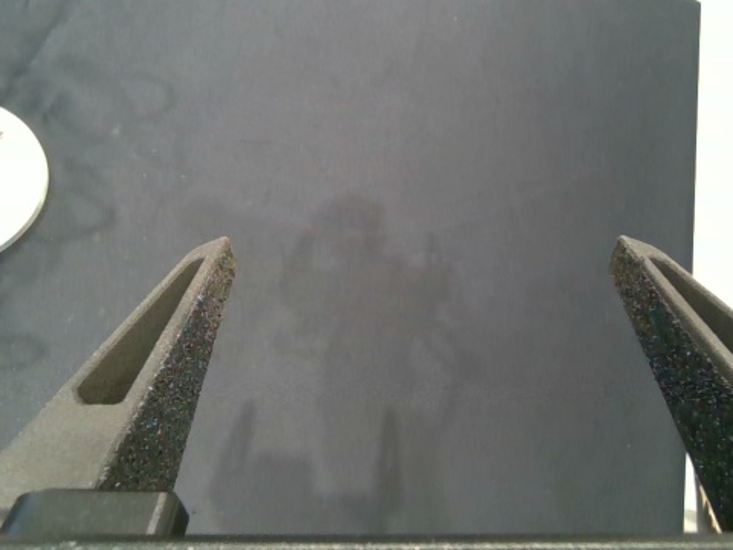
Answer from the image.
Who is nearer to the camera, the disc seen at column 11, row 161 or the spot at pixel column 631, row 106? Reply in plain English. Answer: Pretty sure it's the disc seen at column 11, row 161.
Which is closer to the camera if you compare the spot at pixel column 11, row 208 and the spot at pixel column 188, row 116? Reply in plain English. Answer: It's the spot at pixel column 11, row 208.
Work out how far the spot at pixel column 231, row 262 is from the camera's viewpoint. Reply in plain English. Answer: That's 12.3 cm.
Tell me the distance from the camera to the spot at pixel column 303, row 515. Reply in plain English. Answer: Estimated at 34.1 cm.
